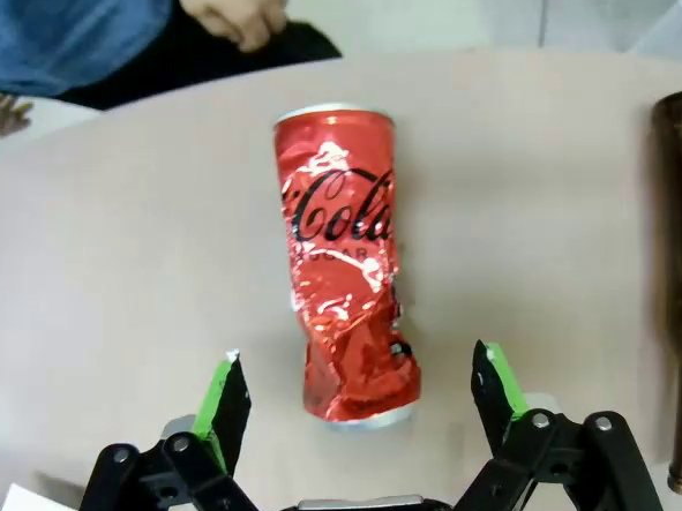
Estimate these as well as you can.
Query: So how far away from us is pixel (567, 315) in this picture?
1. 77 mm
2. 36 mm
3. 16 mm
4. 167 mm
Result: 4. 167 mm
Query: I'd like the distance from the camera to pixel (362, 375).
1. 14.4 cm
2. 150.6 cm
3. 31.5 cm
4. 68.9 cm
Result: 1. 14.4 cm
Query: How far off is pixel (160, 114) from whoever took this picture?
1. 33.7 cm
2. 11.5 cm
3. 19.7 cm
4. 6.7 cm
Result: 3. 19.7 cm
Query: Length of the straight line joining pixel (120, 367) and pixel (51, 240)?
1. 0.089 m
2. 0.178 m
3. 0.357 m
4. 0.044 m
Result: 1. 0.089 m
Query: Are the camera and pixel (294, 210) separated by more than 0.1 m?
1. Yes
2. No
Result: 1. Yes
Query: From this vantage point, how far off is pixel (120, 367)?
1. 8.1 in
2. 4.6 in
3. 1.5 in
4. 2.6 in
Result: 1. 8.1 in
